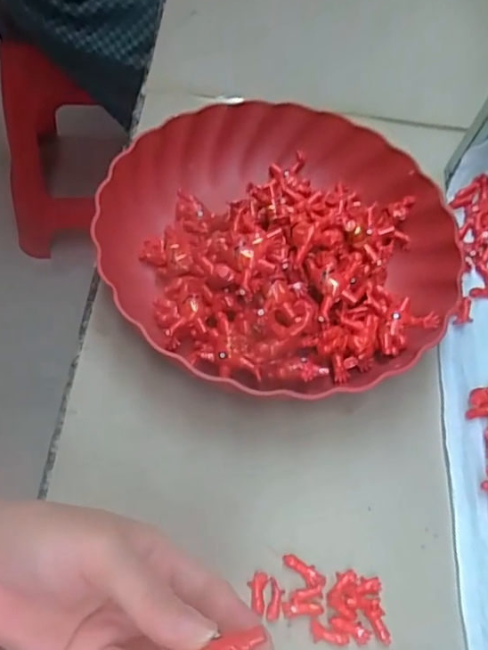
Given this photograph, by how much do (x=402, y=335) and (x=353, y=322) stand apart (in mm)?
33

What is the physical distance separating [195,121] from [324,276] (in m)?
0.17

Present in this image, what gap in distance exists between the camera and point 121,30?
2.669ft

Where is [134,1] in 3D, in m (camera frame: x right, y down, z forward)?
(-0.153, -0.436, 0.784)

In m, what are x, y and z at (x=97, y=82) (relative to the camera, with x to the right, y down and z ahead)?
(-0.235, -0.379, 0.890)

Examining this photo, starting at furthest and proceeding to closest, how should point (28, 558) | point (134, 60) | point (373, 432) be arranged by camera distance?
point (134, 60), point (373, 432), point (28, 558)

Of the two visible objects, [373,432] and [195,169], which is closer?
[373,432]

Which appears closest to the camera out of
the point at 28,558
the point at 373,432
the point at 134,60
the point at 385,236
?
the point at 28,558

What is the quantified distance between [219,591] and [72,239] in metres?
1.10

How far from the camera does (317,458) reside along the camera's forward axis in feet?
1.15

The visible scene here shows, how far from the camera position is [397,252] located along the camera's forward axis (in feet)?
1.40

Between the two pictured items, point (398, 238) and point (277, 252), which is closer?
point (277, 252)

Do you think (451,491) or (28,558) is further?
(451,491)

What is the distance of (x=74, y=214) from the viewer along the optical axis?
115.4cm

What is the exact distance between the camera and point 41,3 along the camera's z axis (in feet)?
2.64

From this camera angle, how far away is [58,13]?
2.657ft

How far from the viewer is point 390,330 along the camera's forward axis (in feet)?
1.21

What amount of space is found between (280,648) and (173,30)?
1.941 feet

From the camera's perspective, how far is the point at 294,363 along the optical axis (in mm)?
349

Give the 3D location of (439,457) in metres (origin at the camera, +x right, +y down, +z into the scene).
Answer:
(0.125, 0.087, 0.356)

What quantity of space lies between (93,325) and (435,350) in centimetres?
23.7

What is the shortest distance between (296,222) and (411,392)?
0.14 metres

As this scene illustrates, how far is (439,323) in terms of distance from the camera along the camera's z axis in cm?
36.1
